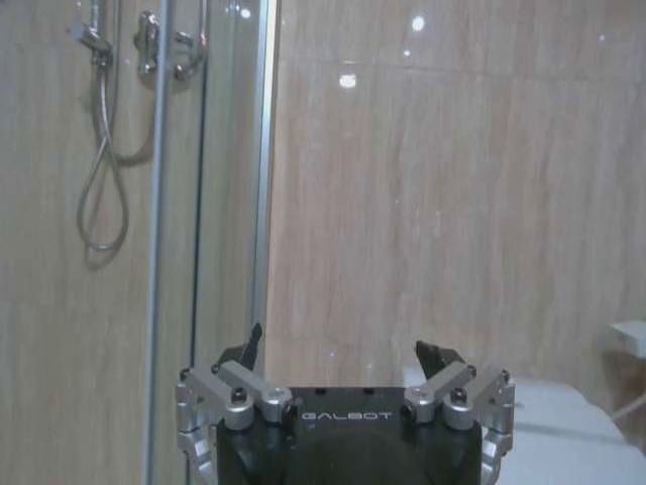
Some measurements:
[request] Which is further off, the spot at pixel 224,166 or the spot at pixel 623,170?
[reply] spot at pixel 623,170
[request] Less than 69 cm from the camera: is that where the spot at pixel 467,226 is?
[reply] no
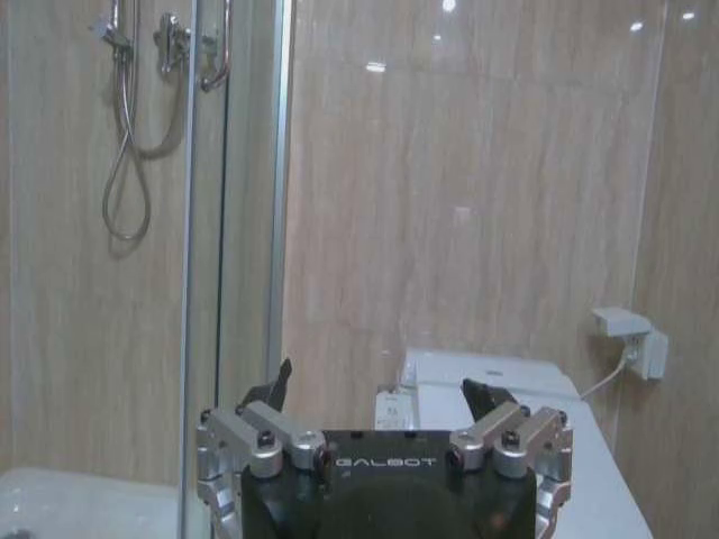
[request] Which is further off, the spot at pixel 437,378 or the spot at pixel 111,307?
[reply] spot at pixel 111,307
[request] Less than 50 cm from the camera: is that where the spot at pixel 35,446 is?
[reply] no
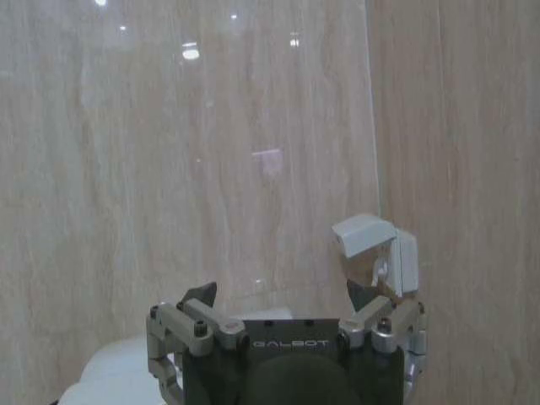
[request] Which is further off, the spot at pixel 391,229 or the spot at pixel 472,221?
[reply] spot at pixel 391,229
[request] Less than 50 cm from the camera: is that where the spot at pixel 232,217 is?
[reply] no
